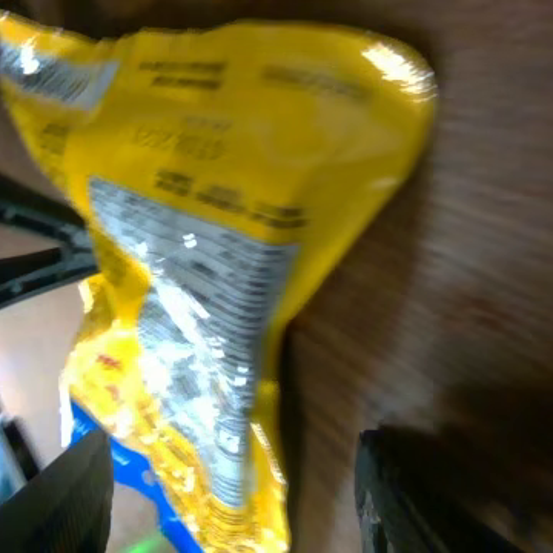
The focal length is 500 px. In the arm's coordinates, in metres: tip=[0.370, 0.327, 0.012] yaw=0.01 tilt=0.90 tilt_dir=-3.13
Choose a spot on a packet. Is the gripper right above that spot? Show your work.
Packet: pixel (225, 139)
Going straight down, the gripper lands at: (316, 408)
Offset right in the image ≈ -0.015 m
Offset up in the image ≈ 0.056 m
Image right, in the arm's axes = (cos(yaw), sin(yaw)) = (cos(0.01), sin(0.01)) = (1.000, 0.010)
Image up, in the arm's axes = (-sin(yaw), cos(yaw)) = (-0.010, 1.000)
Move = offset right · image right + offset up · image up = -0.015 · (1.000, 0.010) + 0.056 · (-0.010, 1.000) = (-0.016, 0.056) m
Target = tip + move = (0.370, 0.327) + (-0.016, 0.056) = (0.354, 0.383) m
Distance to move = √((-0.016)² + 0.056²) = 0.058 m
Lined up (within 0.02 m)? 0.058 ≥ 0.02, so no
